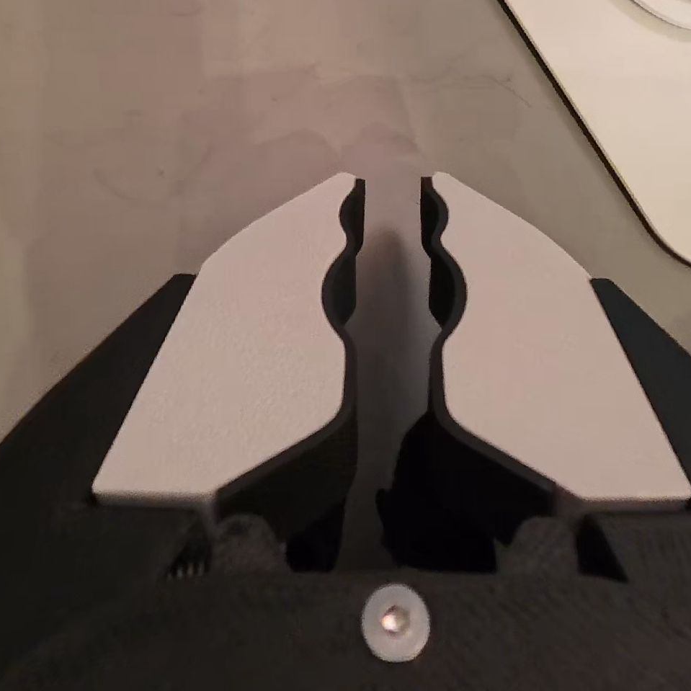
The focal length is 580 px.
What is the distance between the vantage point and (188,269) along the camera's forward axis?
14.2 cm

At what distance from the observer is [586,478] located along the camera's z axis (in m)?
0.07

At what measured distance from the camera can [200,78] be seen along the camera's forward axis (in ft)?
0.47

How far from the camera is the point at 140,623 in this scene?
0.188ft

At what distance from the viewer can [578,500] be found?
0.07 m

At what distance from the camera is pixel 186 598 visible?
5.8 cm

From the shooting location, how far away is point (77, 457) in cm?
7.4
